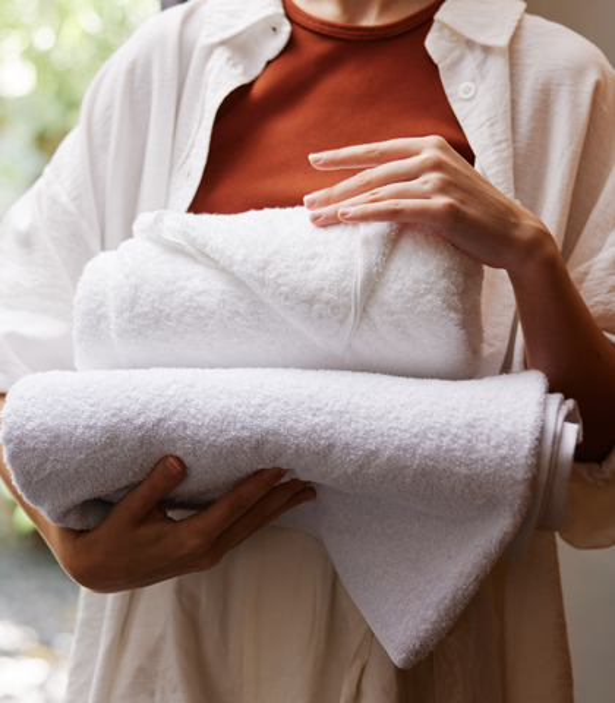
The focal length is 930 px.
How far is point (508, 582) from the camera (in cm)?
74.0
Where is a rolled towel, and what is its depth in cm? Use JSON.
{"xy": [280, 296], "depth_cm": 60.6}
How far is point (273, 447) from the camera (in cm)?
59.5
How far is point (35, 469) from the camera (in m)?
0.614
